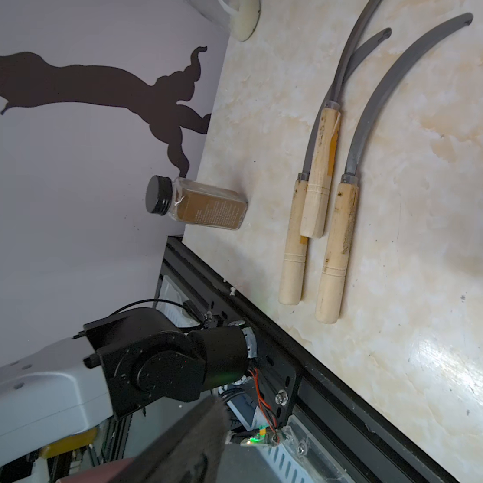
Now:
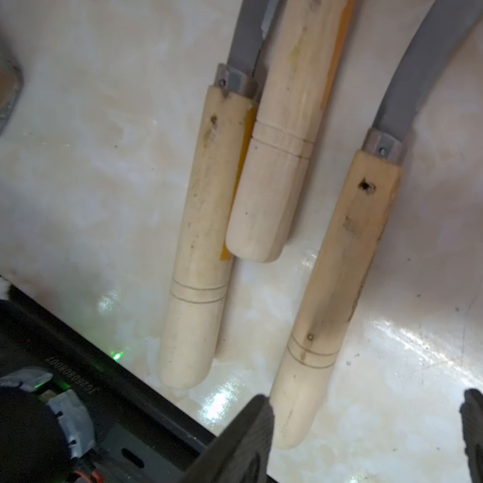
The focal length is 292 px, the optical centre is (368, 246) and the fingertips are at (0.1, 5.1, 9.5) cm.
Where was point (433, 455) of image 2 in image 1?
[398, 331]
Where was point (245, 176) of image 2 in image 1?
[304, 206]
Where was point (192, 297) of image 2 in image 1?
[289, 259]
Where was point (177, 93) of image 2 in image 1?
[289, 190]
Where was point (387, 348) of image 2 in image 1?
[367, 271]
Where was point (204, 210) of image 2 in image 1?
[293, 223]
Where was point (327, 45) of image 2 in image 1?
[325, 154]
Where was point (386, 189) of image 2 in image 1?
[347, 193]
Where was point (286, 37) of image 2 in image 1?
[312, 156]
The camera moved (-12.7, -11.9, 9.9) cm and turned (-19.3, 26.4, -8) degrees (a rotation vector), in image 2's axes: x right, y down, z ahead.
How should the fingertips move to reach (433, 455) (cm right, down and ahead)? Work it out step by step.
Match in image 1: (398, 331)
Lens distortion: small
Corrected for the turn = (398, 331) rotated by (19.3, -26.4, 8) degrees = (254, 225)
Disparity in y = 225 - 455 = -230 px
Pixels from centre = 225 - 246 = -21 px
Depth = (focal length * move down - pixels from centre * move ahead) / disparity = (292 * (-11.9) - (-21) * 9.9) / (-230) = (-3474.8 - (-207.9)) / (-230) = -3266.9 / (-230) = 14.2 cm
Right of the camera ≈ 3.2 cm
Down from the camera ≈ 9.5 cm
Offset = (right, down, depth) - fingertips = (3.2, 9.5, 14.2) - (0.1, 5.1, 9.5) = (3.1, 4.4, 4.7) cm
Between the fingers? no
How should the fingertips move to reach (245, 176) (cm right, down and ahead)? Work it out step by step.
Match in image 1: (304, 206)
Lens distortion: small
Corrected for the turn = (304, 206) rotated by (19.3, -26.4, 8) degrees = (128, 42)
Disparity in y = 42 - 176 = -134 px
Pixels from centre = 42 - 246 = -204 px
Depth = (focal length * move down - pixels from centre * move ahead) / disparity = (292 * (-11.9) - (-204) * 9.9) / (-134) = (-3474.8 - (-2019.6)) / (-134) = -1455.2 / (-134) = 10.9 cm
Right of the camera ≈ -4.5 cm
Down from the camera ≈ -2.4 cm
Offset = (right, down, depth) - fingertips = (-4.5, -2.4, 10.9) - (0.1, 5.1, 9.5) = (-4.6, -7.5, 1.4) cm
Between the fingers? no
